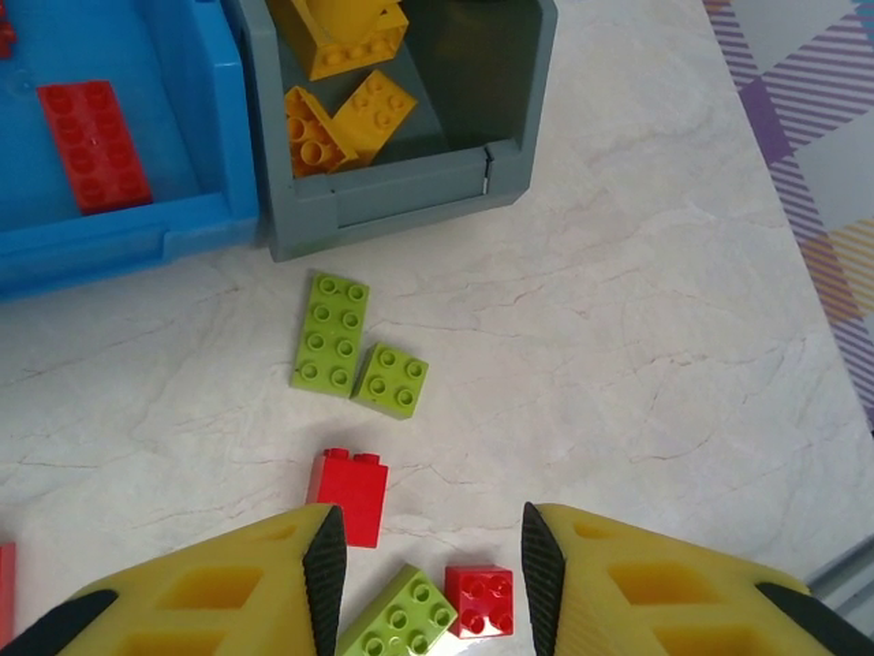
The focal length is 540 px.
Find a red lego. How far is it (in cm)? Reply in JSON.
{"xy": [478, 591], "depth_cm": 27.6}
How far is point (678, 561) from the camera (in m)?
0.07
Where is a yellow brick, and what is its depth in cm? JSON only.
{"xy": [377, 108], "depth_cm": 31.8}
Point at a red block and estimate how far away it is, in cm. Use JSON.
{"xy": [83, 112], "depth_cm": 25.5}
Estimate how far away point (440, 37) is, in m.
0.33
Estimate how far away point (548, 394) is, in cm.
34.2
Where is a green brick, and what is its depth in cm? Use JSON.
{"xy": [329, 347], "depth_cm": 28.7}
